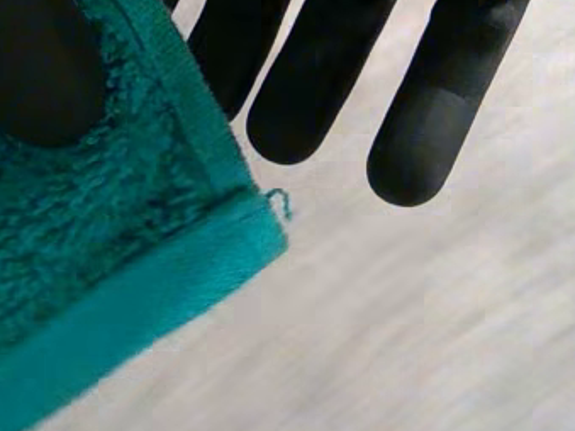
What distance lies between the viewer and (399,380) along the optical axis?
0.510m

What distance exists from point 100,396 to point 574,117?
1.342 feet

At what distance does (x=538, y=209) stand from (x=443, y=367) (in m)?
0.138

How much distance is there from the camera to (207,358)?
0.493m

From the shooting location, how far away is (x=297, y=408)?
49.9cm

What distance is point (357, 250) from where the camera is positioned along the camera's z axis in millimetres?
518

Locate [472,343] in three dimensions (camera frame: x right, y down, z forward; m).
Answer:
(0.134, 0.094, 0.517)

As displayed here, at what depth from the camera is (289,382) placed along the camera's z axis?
1.641 ft

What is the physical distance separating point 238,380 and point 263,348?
1.17 inches

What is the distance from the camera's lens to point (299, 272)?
1.675 feet

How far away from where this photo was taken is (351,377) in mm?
506

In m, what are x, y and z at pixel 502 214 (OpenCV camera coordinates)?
(0.159, -0.001, 0.526)

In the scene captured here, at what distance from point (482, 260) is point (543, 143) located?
101mm

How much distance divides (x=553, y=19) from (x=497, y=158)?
117 millimetres

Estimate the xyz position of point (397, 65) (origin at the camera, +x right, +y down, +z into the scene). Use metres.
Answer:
(0.086, -0.119, 0.538)

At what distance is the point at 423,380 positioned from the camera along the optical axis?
512 millimetres

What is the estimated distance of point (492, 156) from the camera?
0.531 meters

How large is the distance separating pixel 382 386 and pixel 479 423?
0.074 meters
